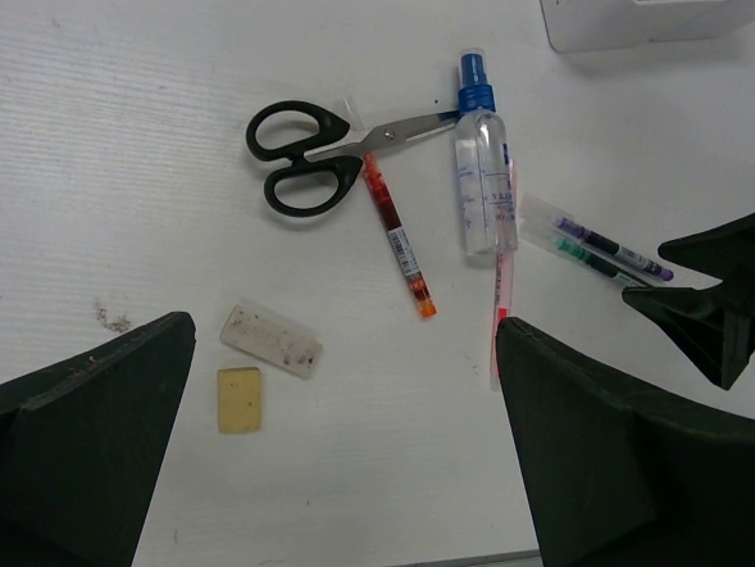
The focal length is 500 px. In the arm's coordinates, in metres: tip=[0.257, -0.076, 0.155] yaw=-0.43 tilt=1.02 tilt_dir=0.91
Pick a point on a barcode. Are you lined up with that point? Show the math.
Barcode: at (398, 236)
Where the gripper would land if lowered vertically: (263, 319)
Gap right in the image: about 0.079 m
Gap up in the image: about 0.049 m
Image right, in the arm's axes = (cos(yaw), sin(yaw)) = (cos(-0.43), sin(-0.43)) = (0.909, -0.417)
Image up, in the arm's axes = (-sin(yaw), cos(yaw)) = (0.417, 0.909)
Move = gap right * image right + gap up * image up = 0.079 * (0.909, -0.417) + 0.049 * (0.417, 0.909) = (0.092, 0.012) m
Target = tip + move = (0.257, -0.076) + (0.092, 0.012) = (0.349, -0.064) m
Length of the move = sqrt(0.092^2 + 0.012^2) = 0.093 m
Lined up (within 0.02 m)? 0.093 >= 0.02, so no
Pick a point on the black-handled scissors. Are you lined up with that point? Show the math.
Black-handled scissors: at (341, 162)
Where the gripper would land if lowered vertically: (263, 319)
Gap right in the image: about 0.039 m
Gap up in the image: about 0.088 m
Image right, in the arm's axes = (cos(yaw), sin(yaw)) = (cos(-0.43), sin(-0.43)) = (0.909, -0.417)
Image up, in the arm's axes = (-sin(yaw), cos(yaw)) = (0.417, 0.909)
Move = gap right * image right + gap up * image up = 0.039 * (0.909, -0.417) + 0.088 * (0.417, 0.909) = (0.072, 0.064) m
Target = tip + move = (0.257, -0.076) + (0.072, 0.064) = (0.329, -0.012) m
Length of the move = sqrt(0.072^2 + 0.064^2) = 0.096 m
Lined up (within 0.02 m)? 0.096 >= 0.02, so no
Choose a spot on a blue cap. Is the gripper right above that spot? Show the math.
Blue cap: at (474, 93)
Where the gripper would land if lowered vertically: (263, 319)
Gap right in the image: about 0.125 m
Gap up in the image: about 0.141 m
Image right, in the arm's axes = (cos(yaw), sin(yaw)) = (cos(-0.43), sin(-0.43)) = (0.909, -0.417)
Image up, in the arm's axes = (-sin(yaw), cos(yaw)) = (0.417, 0.909)
Move = gap right * image right + gap up * image up = 0.125 * (0.909, -0.417) + 0.141 * (0.417, 0.909) = (0.172, 0.076) m
Target = tip + move = (0.257, -0.076) + (0.172, 0.076) = (0.429, 0.000) m
Length of the move = sqrt(0.172^2 + 0.076^2) = 0.188 m
Lined up (within 0.02 m)? 0.188 >= 0.02, so no
